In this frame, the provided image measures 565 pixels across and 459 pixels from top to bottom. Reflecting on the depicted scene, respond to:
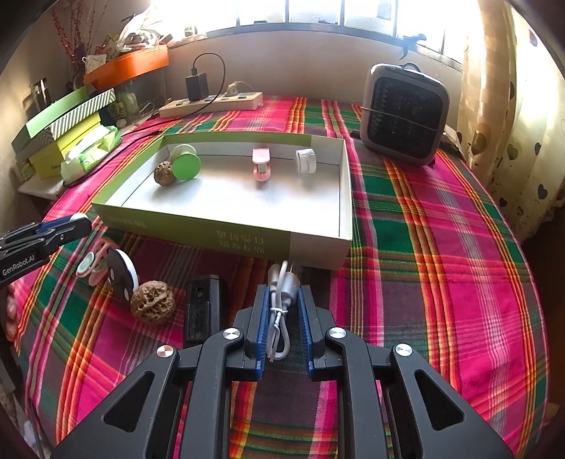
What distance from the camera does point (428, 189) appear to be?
22.5cm

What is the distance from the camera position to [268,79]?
1.563ft

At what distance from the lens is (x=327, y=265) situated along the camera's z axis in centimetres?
14.6

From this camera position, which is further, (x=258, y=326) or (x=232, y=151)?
(x=232, y=151)

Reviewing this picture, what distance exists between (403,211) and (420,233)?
0.102ft

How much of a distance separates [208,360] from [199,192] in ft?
0.603

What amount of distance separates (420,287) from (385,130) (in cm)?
20.8

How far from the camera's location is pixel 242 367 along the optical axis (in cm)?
6.6

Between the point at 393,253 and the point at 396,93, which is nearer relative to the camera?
the point at 393,253

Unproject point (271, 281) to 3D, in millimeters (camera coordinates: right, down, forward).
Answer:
(-6, 26, 126)

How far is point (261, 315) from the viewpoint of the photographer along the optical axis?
0.300ft

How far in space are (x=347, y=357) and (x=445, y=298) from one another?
13.0 cm

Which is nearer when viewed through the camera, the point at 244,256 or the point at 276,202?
the point at 244,256

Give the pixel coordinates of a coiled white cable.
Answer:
(280, 314)

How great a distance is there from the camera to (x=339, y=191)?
0.210m

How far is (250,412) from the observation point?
0.306ft

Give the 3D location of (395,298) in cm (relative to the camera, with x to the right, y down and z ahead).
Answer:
(8.3, 4.5, 13.8)

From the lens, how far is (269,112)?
38.5 cm
